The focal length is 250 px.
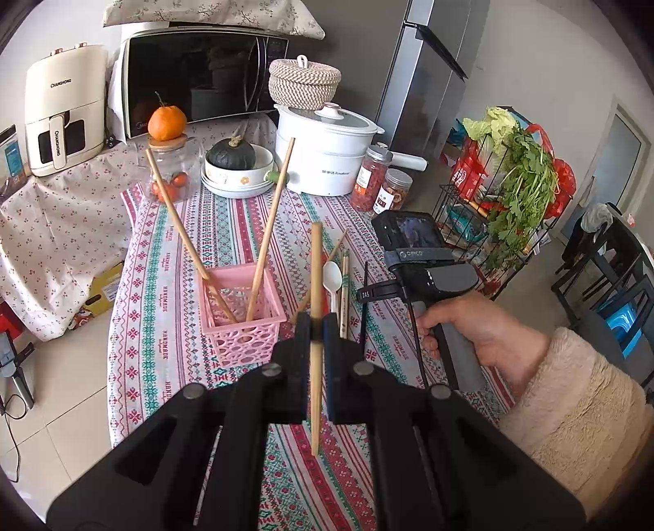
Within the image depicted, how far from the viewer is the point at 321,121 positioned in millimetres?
472

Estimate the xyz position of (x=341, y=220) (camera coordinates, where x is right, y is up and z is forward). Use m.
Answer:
(0.054, 0.077, 0.524)

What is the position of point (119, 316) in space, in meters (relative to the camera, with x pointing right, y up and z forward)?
(-0.273, -0.082, 0.266)

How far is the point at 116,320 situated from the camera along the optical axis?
260 millimetres

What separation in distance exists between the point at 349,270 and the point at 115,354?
15.12 inches

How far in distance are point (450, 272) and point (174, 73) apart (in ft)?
2.085

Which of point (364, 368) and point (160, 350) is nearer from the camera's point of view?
point (364, 368)

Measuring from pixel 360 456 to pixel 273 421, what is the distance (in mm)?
230

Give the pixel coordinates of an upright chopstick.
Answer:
(315,286)

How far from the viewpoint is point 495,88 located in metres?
1.729

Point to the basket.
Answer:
(245, 319)

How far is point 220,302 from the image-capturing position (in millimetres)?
255

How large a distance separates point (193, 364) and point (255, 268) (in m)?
0.142

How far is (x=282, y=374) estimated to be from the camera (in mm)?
75

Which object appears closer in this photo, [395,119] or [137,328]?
[137,328]

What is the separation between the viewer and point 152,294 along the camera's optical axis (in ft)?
0.992

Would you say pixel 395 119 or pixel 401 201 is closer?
pixel 401 201

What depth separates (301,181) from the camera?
0.534 metres

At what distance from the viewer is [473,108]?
202.0cm
